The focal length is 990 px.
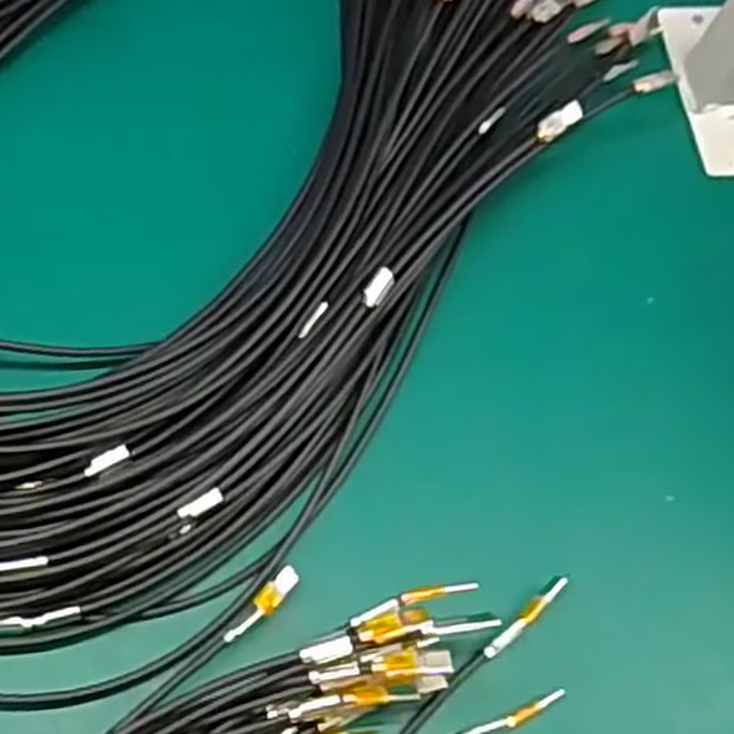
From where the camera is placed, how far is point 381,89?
444 millimetres

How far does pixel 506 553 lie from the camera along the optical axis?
15.50 inches

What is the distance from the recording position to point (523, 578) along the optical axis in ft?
1.280

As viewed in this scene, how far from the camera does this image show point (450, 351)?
422mm

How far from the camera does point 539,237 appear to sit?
0.455 metres

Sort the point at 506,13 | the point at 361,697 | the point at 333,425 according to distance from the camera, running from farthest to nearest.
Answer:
the point at 506,13
the point at 333,425
the point at 361,697

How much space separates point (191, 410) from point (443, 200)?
5.48 inches

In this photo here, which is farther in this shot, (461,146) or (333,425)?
(461,146)

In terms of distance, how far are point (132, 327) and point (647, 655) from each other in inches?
9.78

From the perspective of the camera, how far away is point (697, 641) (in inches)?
15.46

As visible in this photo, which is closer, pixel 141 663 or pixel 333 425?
pixel 141 663

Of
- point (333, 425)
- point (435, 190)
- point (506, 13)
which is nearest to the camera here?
point (333, 425)

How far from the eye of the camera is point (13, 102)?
0.440 metres

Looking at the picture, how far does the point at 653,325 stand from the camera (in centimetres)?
45.2

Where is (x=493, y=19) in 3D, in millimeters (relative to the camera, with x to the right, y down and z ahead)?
(53, -154, 476)

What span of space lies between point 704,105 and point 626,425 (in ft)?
0.569

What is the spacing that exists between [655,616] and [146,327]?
0.785ft

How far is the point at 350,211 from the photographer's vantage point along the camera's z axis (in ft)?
1.348

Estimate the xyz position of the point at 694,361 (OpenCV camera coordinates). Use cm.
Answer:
(13.2, 0.0, 44.4)

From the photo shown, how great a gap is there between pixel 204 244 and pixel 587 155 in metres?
0.176

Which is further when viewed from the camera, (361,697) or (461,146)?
(461,146)

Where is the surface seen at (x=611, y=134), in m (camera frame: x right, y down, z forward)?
(0.106, -0.104, 0.489)

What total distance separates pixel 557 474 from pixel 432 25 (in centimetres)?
20.5
